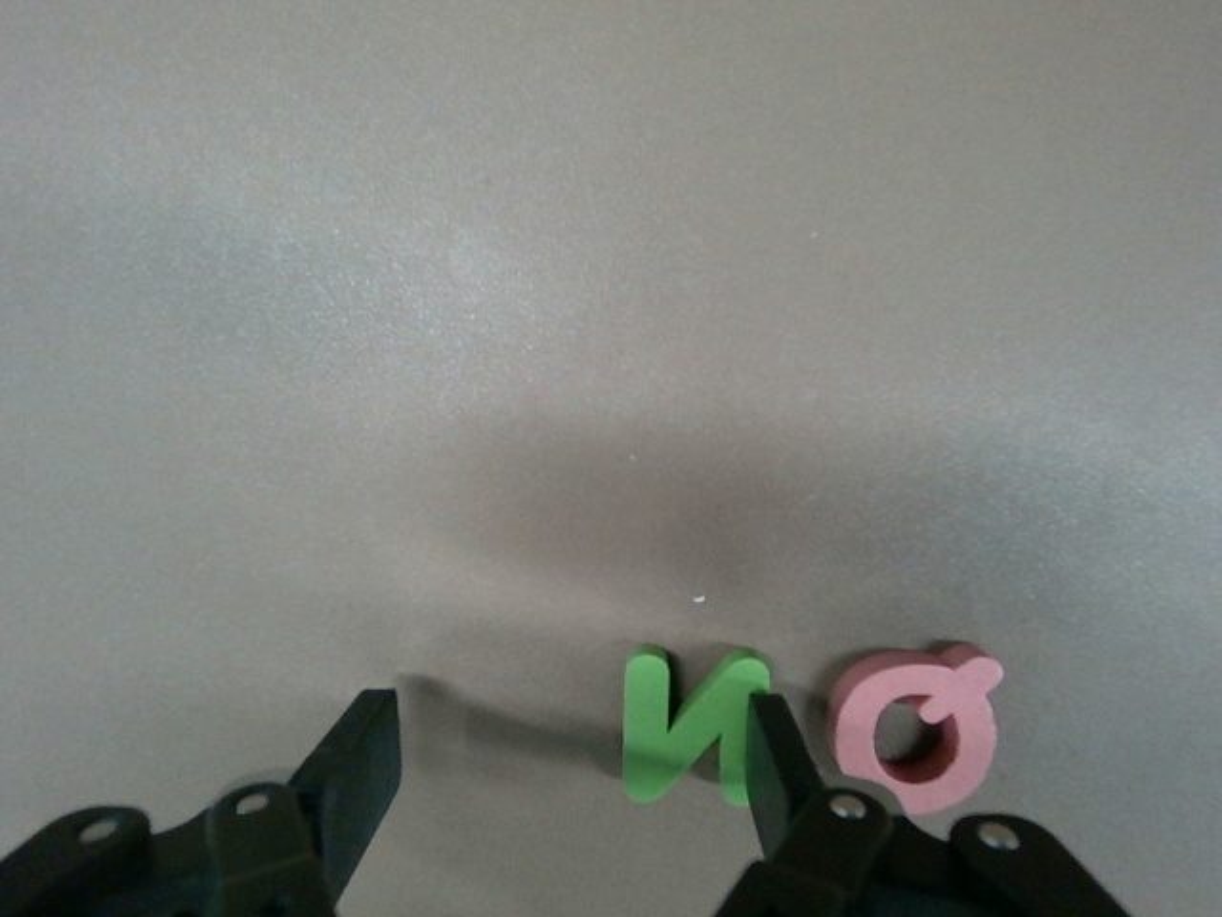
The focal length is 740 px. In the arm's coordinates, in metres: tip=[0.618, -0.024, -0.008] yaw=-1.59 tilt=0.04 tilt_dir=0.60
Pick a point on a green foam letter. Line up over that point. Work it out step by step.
Green foam letter: pixel (688, 723)
Going straight down, the gripper lands at: (570, 746)
Offset right in the picture ≈ 0.026 m
Offset up in the picture ≈ 0.008 m
Picture right, in the arm's axes = (cos(yaw), sin(yaw)) = (cos(-1.59), sin(-1.59)) = (-0.019, -1.000)
Picture up, in the arm's axes = (-sin(yaw), cos(yaw)) = (1.000, -0.019)
Move = offset right * picture right + offset up * picture up = 0.026 * (-0.019, -1.000) + 0.008 * (1.000, -0.019) = (0.008, -0.026) m
New position = tip + move = (0.618, -0.024) + (0.008, -0.026) = (0.626, -0.050) m
Length of the move = sqrt(0.008^2 + (-0.026)^2) = 0.027 m
Lined up already (within 0.02 m)? 0.027 >= 0.02, so no
